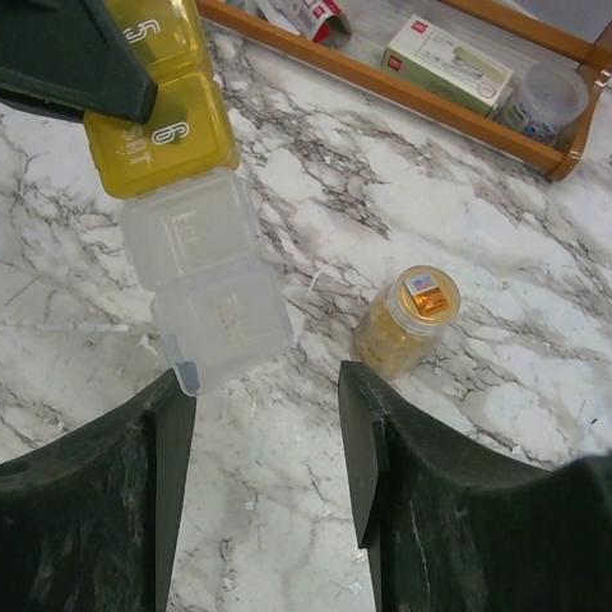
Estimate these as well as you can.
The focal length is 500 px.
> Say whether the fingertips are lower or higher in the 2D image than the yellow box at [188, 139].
lower
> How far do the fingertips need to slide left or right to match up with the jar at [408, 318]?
right: 7.5 cm
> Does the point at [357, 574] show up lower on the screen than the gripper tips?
yes
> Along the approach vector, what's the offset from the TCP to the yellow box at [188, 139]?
5.0 cm
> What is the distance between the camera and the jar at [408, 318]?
28.5 cm
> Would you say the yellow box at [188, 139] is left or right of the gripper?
left
